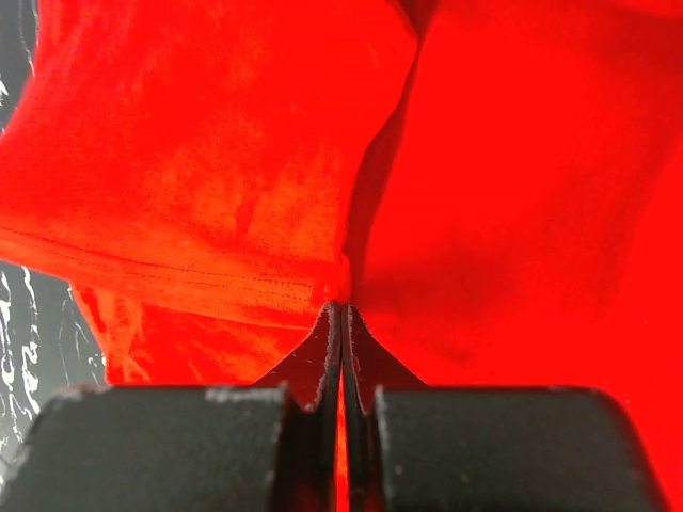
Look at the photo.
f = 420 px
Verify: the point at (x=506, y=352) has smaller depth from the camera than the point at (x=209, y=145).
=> Yes
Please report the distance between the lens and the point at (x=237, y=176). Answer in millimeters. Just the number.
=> 158
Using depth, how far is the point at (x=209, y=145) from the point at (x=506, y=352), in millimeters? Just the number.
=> 129
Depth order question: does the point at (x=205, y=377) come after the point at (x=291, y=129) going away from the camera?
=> Yes
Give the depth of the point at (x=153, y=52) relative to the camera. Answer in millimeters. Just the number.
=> 160
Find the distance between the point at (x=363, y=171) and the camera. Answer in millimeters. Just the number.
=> 140
